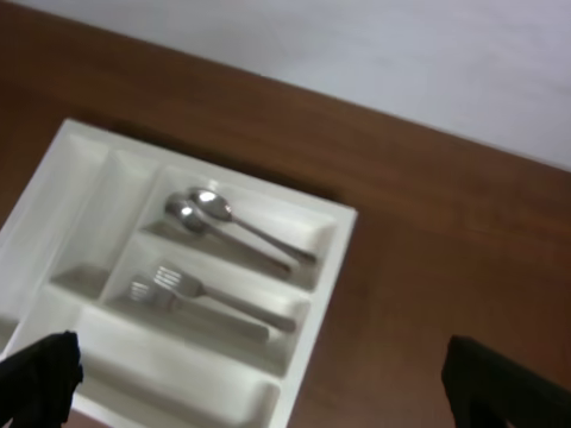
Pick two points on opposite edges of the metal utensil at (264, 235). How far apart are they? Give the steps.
Physical span ≈ 19.3 cm
Edge pixels: (188, 190), (311, 263)
Span in pixels = sqrt((311 - 188)^2 + (263 - 190)^2) = 143 px
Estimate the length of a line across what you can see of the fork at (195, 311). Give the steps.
Physical span ≈ 19.3 cm
Edge pixels: (131, 285), (267, 340)
Span in pixels = sqrt((267 - 131)^2 + (340 - 285)^2) = 147 px
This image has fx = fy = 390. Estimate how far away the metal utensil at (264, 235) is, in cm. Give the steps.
Depth = focal length * physical span / span in pixels = 390 * 19.3 / 143 = 52.6 cm
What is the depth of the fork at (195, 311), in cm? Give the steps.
Depth = focal length * physical span / span in pixels = 390 * 19.3 / 147 = 51.2 cm
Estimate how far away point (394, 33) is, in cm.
44.9
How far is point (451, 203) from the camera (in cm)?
52.4
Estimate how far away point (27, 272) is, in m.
0.540
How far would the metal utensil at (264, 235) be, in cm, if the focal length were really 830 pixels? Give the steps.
Depth = focal length * physical span / span in pixels = 830 * 19.3 / 143 = 112.0 cm
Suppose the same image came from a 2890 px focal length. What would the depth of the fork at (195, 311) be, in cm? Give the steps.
Depth = focal length * physical span / span in pixels = 2890 * 19.3 / 147 = 379.4 cm
